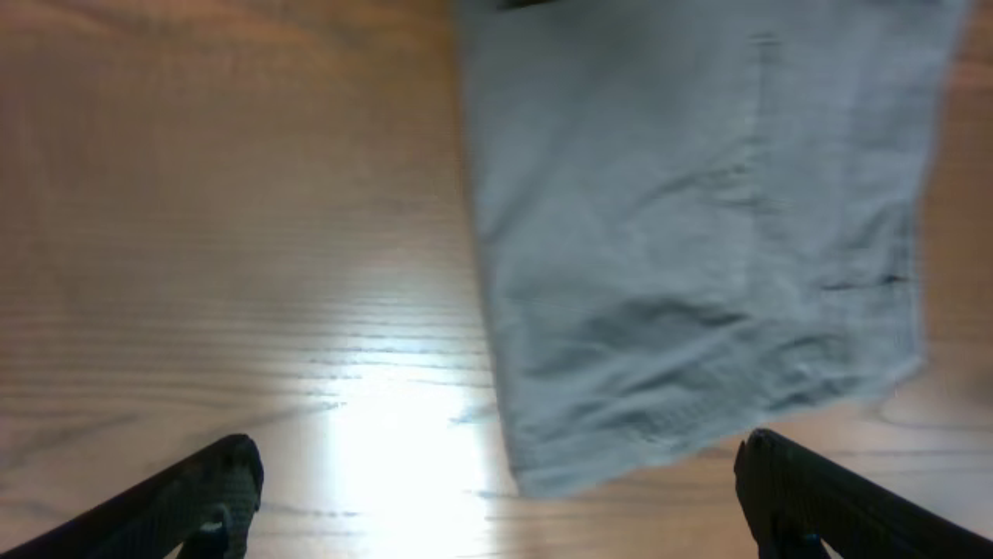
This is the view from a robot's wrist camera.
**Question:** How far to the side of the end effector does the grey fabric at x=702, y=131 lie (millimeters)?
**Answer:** Right: 111 millimeters.

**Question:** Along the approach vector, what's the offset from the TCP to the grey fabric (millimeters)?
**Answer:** 213 millimeters.

